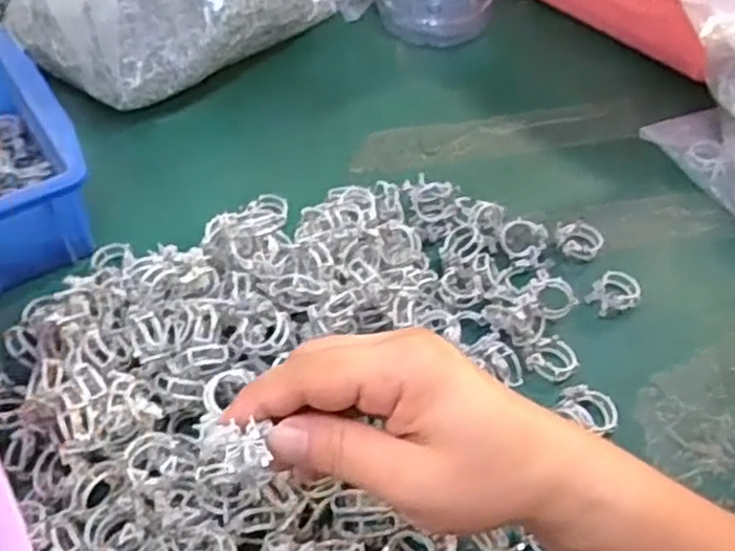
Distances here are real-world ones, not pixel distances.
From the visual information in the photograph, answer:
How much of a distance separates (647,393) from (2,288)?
38.3cm

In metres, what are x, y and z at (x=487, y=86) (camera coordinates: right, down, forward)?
(0.101, -0.160, 0.613)

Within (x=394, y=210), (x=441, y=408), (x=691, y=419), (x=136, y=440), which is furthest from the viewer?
(x=394, y=210)

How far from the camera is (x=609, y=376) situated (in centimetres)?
42.2

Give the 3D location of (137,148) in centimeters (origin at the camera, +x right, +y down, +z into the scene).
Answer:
(-17.2, -9.5, 54.4)

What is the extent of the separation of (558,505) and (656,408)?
0.191 m

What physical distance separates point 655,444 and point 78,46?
17.79 inches

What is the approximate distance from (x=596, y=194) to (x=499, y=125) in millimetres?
90

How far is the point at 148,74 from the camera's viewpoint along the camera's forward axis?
52.1cm

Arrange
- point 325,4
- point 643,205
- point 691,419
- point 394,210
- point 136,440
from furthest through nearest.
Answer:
point 325,4 > point 643,205 > point 394,210 > point 691,419 > point 136,440

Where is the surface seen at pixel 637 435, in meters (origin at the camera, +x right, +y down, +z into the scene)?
(0.150, 0.089, 0.403)

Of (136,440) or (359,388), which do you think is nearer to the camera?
(359,388)

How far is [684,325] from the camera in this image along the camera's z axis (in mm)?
437

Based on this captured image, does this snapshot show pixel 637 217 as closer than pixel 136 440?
No

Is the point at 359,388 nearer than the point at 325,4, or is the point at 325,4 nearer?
the point at 359,388

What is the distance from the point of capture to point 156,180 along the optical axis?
53.3 centimetres

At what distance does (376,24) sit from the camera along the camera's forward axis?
634mm

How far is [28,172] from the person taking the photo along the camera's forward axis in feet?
1.508

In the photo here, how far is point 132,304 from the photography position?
0.400 meters

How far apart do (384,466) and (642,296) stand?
0.267 metres

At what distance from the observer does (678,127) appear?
0.541 m

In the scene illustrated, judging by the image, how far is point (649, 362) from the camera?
1.388 feet

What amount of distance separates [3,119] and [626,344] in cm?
43.8
